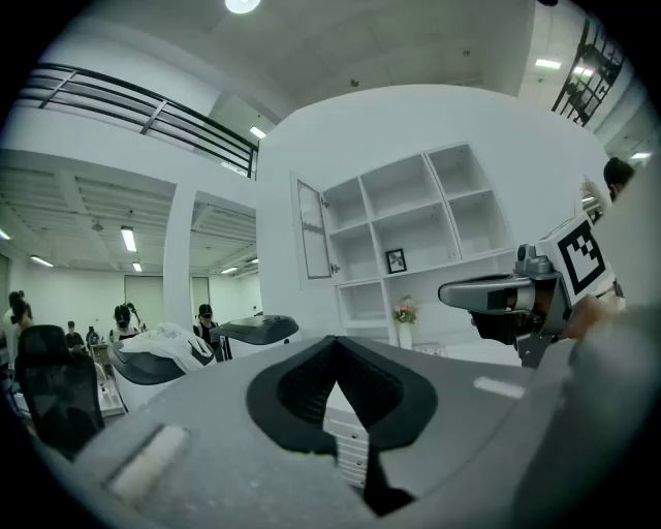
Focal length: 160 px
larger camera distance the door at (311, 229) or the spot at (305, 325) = the spot at (305, 325)
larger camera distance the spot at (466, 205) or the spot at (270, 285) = the spot at (270, 285)
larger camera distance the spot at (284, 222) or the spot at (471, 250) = the spot at (284, 222)
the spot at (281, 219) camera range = 5.1ft
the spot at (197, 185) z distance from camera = 3.9ft
